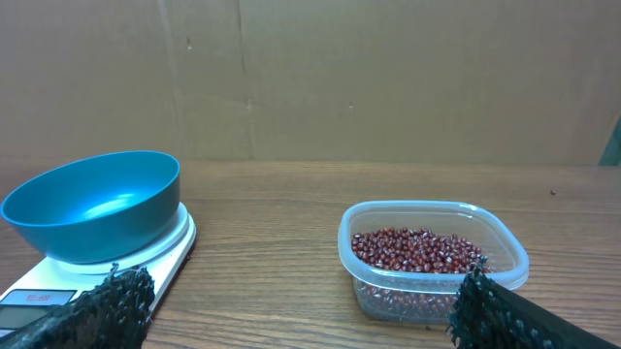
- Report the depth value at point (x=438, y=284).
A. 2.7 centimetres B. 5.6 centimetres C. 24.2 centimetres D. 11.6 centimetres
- C. 24.2 centimetres
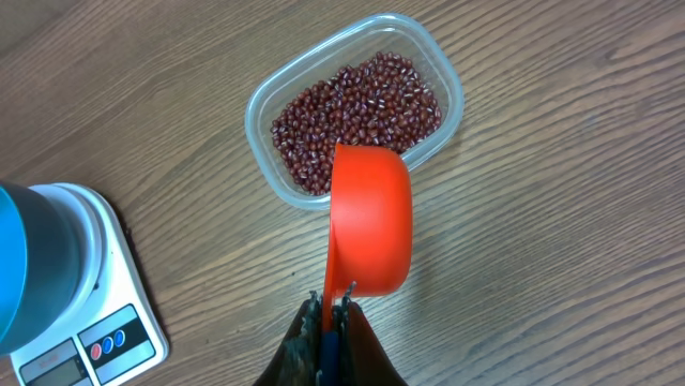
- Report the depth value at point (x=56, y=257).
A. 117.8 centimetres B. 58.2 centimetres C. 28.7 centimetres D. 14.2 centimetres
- C. 28.7 centimetres
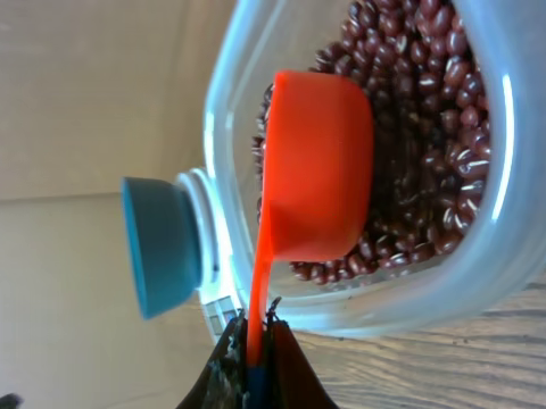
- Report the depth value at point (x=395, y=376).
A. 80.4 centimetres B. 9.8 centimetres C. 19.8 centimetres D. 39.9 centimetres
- C. 19.8 centimetres
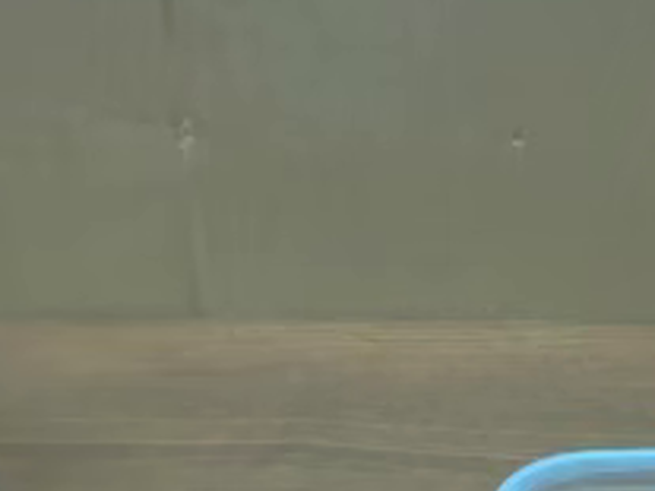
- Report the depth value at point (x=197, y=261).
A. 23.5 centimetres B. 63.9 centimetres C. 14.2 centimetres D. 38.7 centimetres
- B. 63.9 centimetres
